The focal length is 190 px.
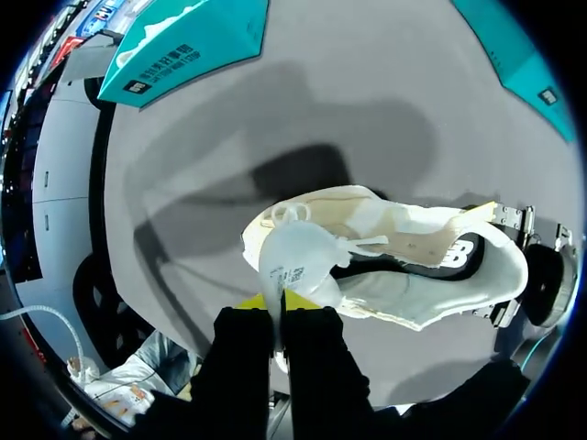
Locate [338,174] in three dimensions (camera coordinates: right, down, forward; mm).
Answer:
(58, -51, 211)

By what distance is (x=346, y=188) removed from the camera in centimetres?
19.9

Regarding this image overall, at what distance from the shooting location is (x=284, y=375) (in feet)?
0.894

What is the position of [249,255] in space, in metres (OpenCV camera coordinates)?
(-0.038, 0.037, 0.195)

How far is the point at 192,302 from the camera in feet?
1.054

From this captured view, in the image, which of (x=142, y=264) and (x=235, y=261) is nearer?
(x=235, y=261)

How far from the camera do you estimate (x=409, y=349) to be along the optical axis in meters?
0.197

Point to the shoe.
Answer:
(411, 278)

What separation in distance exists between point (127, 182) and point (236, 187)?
1.223ft

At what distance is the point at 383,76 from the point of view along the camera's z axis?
17.2 cm

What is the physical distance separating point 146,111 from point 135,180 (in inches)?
6.88

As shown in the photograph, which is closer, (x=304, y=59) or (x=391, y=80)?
(x=391, y=80)

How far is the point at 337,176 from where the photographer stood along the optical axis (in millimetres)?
211

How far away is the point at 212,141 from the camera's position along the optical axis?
263 millimetres

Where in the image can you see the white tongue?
(297, 261)

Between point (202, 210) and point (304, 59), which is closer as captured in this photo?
point (304, 59)

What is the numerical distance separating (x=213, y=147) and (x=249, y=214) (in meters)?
0.119

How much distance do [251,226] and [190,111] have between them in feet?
0.828

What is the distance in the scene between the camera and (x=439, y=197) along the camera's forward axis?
0.172 metres
